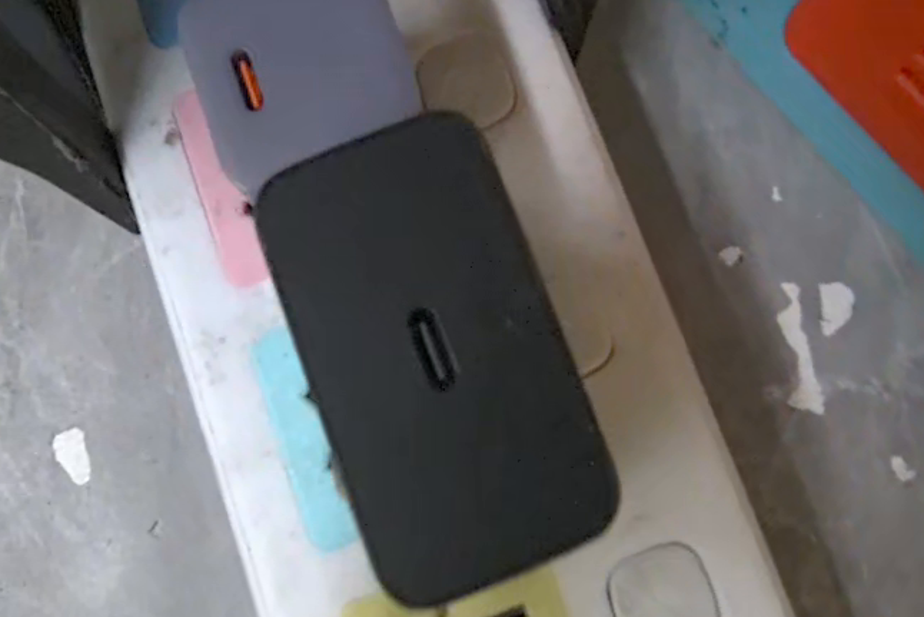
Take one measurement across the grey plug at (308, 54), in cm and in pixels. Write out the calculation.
Actual span ≈ 2.8 cm
Endpoints: (199, 102), (393, 18)
Apparent span = √((393 - 199)² + (102 - 18)²) = 211 px
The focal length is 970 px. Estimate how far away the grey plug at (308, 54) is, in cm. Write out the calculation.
Depth = focal length × actual span / apparent span = 970 × 2.8 / 211 = 12.9 cm
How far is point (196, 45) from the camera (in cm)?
13.1
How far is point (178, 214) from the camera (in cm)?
16.1
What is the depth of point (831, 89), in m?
0.154
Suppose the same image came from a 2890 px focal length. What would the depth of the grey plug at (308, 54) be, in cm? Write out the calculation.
Depth = focal length × actual span / apparent span = 2890 × 2.8 / 211 = 38.4 cm
